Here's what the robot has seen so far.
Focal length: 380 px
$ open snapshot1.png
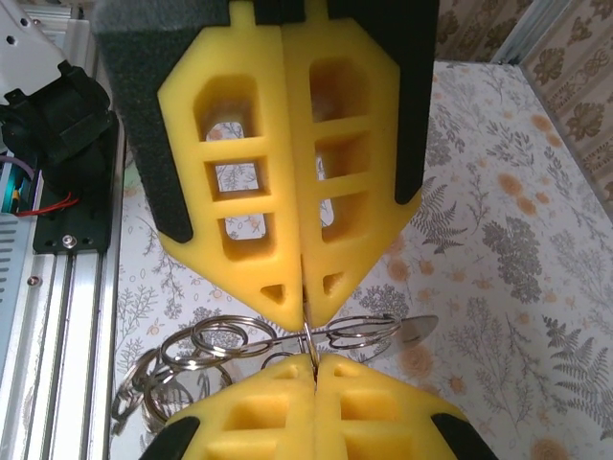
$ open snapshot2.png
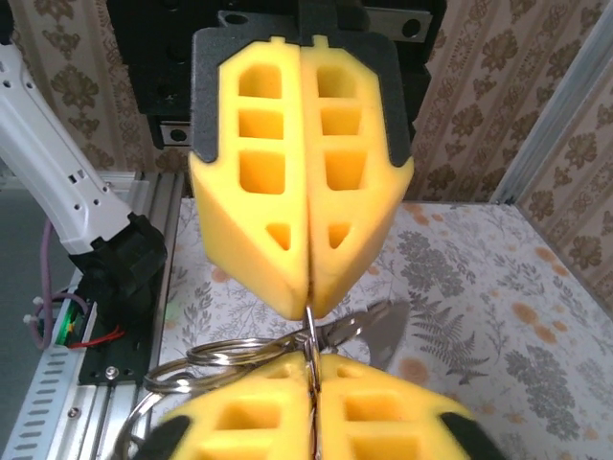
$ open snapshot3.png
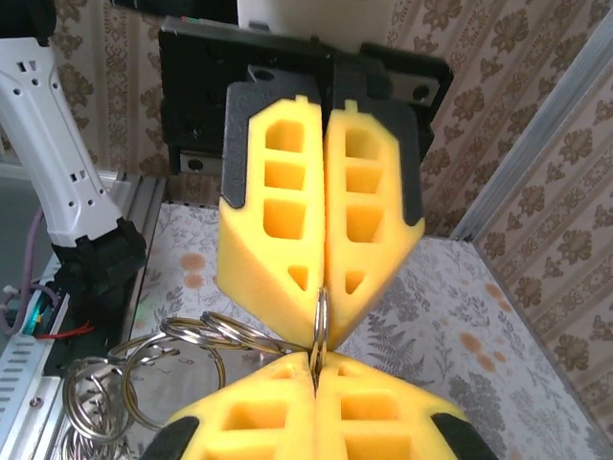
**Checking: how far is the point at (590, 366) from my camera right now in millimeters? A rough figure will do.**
648 millimetres.

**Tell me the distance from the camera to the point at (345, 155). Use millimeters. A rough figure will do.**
110 millimetres.

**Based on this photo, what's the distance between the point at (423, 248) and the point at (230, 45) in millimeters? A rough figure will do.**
776 millimetres.

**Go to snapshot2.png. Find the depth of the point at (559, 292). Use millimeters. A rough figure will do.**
642 millimetres.

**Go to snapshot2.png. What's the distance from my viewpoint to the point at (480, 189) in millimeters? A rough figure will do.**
881 millimetres.

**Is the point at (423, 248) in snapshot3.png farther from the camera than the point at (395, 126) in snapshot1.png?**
Yep.

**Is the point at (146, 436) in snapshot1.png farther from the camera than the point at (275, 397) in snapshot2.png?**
Yep.

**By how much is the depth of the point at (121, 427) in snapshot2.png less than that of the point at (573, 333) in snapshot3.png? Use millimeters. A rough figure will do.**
294 millimetres.

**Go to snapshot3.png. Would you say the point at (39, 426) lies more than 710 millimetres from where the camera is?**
Nope.

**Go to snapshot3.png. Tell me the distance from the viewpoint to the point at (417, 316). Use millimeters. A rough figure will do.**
665 millimetres.

